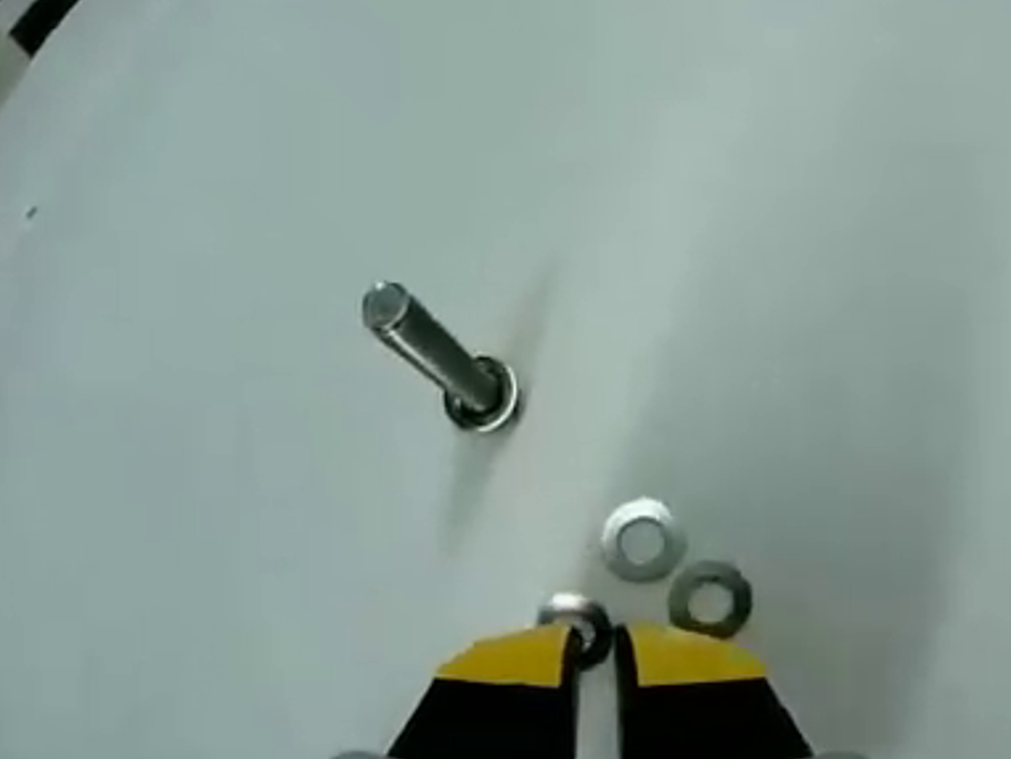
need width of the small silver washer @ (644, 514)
2.0 cm
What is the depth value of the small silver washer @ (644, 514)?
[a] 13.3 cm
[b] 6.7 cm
[a]
